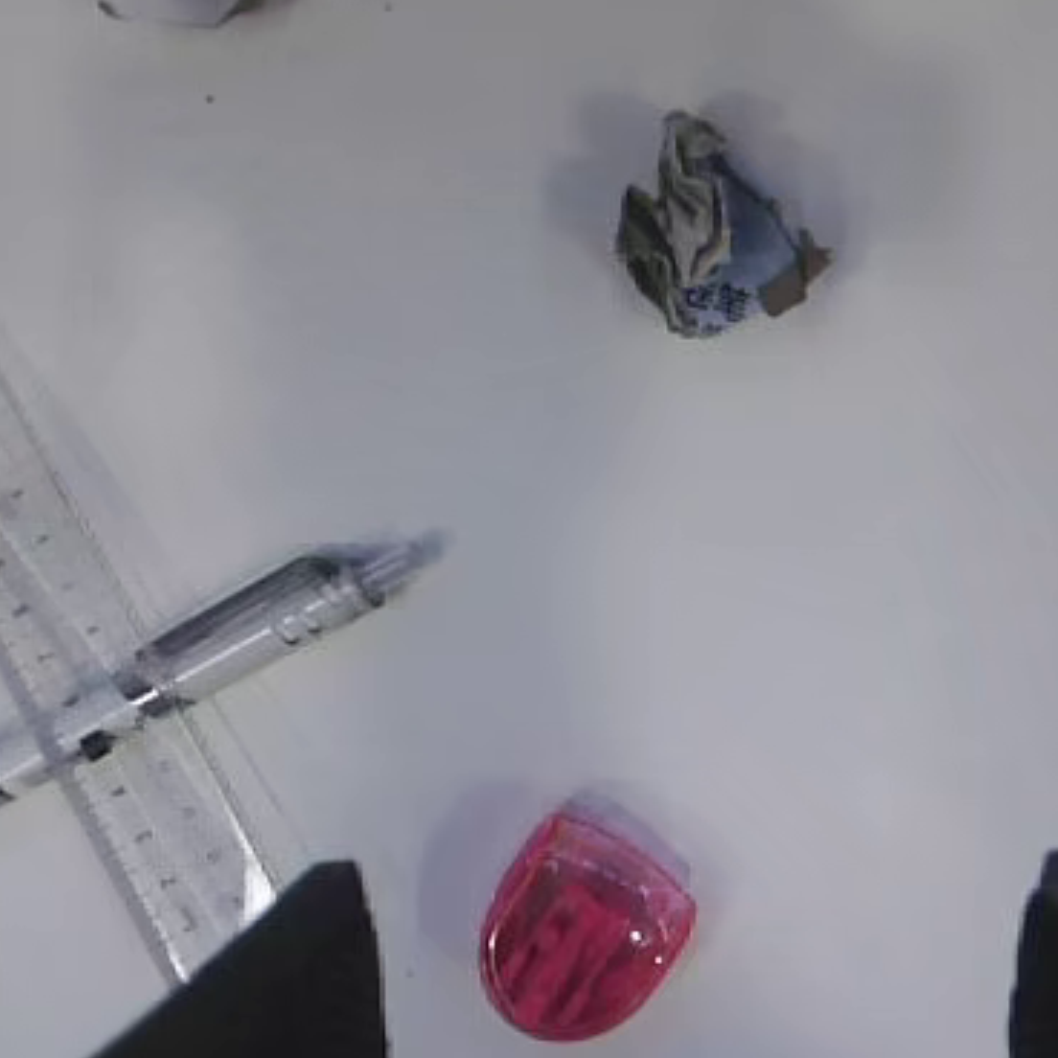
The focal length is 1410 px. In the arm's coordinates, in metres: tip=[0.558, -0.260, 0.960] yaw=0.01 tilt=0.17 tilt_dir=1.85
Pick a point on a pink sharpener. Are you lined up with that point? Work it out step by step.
Pink sharpener: at (587, 958)
Where the gripper would land: (713, 515)
Offset right in the image ≈ -0.024 m
Offset up in the image ≈ -0.084 m
Image right, in the arm's axes = (cos(yaw), sin(yaw)) = (cos(0.01), sin(0.01)) = (1.000, 0.010)
Image up, in the arm's axes = (-sin(yaw), cos(yaw)) = (-0.010, 1.000)
Move = offset right × image right + offset up × image up = -0.024 × (1.000, 0.010) + (-0.084) × (-0.010, 1.000) = (-0.023, -0.084) m
Goal = tip + move = (0.558, -0.260) + (-0.023, -0.084) = (0.535, -0.344) m
Distance to move = √((-0.023)² + (-0.084)²) = 0.087 m
Lined up (within 0.02 m)? 0.087 ≥ 0.02, so no
